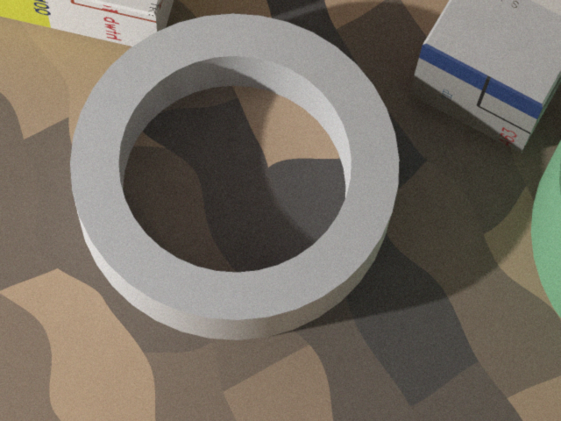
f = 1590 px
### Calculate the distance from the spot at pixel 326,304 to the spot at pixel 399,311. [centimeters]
Approx. 2.7 centimetres

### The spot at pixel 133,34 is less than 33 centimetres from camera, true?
No

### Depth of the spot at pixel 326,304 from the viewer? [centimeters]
Approx. 52.0 centimetres

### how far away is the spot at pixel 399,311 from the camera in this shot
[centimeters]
Approx. 53.0 centimetres

